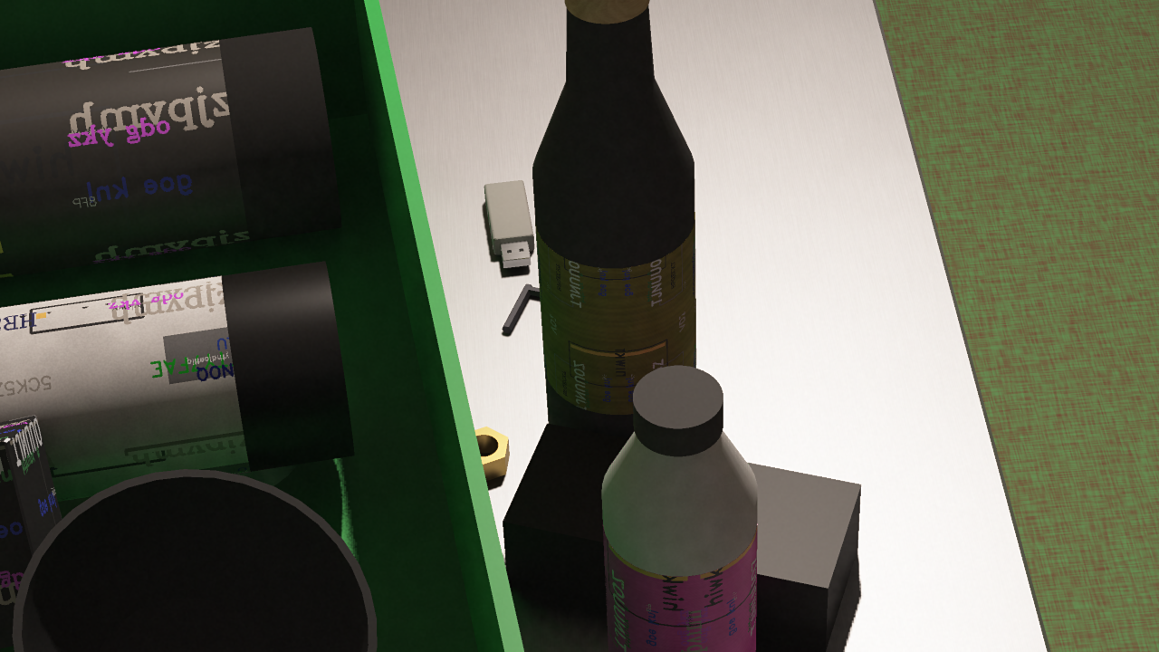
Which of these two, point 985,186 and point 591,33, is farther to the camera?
point 985,186

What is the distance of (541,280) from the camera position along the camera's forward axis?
0.98 metres

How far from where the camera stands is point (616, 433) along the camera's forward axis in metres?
1.01

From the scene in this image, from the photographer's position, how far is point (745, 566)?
2.920 ft

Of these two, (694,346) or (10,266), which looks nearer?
(694,346)

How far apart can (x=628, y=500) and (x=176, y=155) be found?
0.31 m

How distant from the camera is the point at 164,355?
958 mm

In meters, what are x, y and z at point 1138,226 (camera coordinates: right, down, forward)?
(0.461, -0.082, 2.143)

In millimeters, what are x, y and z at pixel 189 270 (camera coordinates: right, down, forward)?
(-170, -24, 1130)

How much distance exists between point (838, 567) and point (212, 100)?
1.096ft

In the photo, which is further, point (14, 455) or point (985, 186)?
point (985, 186)

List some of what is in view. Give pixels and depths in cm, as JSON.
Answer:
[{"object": "plug", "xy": [510, 222], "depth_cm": 113.6}]

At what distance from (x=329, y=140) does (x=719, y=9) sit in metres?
0.26

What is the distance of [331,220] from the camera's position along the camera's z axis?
3.655 feet

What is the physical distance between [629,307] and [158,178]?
23.3cm

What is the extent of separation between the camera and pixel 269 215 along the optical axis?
1.10m

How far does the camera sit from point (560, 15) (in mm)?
1265

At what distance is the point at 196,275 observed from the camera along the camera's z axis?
3.699ft
